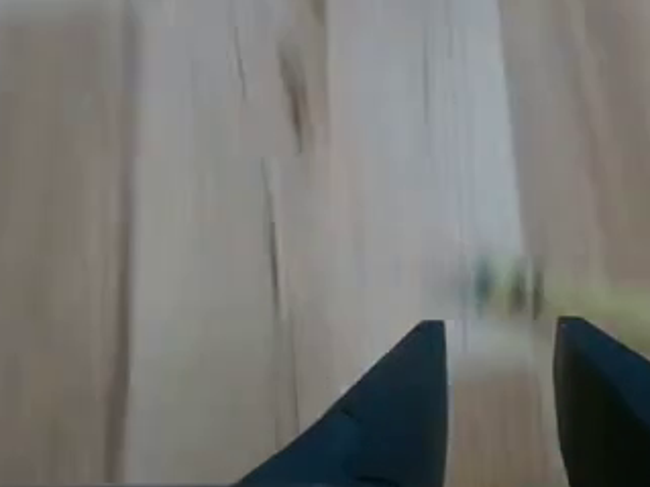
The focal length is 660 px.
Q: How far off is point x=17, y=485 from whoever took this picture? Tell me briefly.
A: Depth: 14.8 cm.
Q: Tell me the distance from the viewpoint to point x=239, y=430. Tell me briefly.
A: It's about 14.3 cm away.
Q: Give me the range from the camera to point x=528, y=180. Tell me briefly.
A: About 14.7 cm.
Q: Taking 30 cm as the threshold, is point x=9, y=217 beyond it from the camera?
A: no
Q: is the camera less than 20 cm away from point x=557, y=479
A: yes
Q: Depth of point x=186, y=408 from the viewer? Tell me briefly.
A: Somewhere near 14.6 cm.
